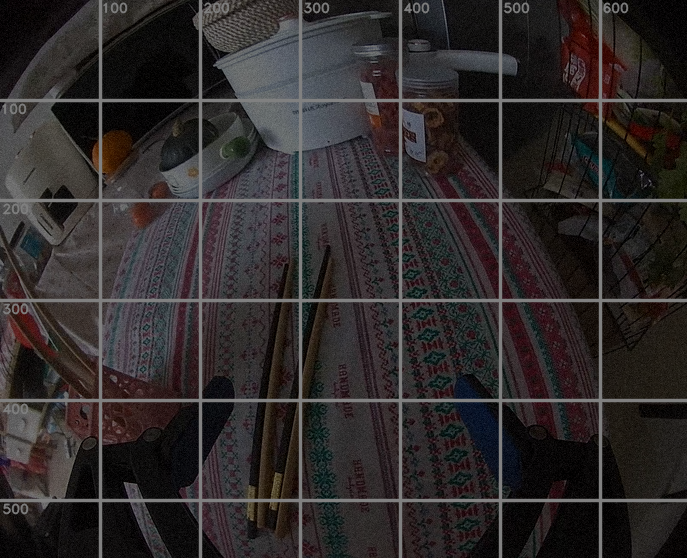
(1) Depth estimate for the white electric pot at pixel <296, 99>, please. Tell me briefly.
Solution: It's about 24cm away.
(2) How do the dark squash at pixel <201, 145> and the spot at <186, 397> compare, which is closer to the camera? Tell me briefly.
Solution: The spot at <186, 397>, I think.
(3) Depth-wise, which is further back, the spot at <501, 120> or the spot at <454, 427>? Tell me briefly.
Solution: The spot at <501, 120> is deeper.
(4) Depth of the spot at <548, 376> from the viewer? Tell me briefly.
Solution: The depth is 14cm.
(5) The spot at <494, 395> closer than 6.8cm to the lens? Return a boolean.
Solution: false
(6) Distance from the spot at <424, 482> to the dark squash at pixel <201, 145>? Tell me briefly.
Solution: Around 46cm, point to point.
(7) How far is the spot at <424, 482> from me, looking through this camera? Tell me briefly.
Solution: Roughly 14cm from the viewpoint.
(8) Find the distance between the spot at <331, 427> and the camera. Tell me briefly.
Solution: The depth is 17cm.
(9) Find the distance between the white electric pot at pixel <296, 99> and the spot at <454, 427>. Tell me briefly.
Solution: They're about 35cm apart.
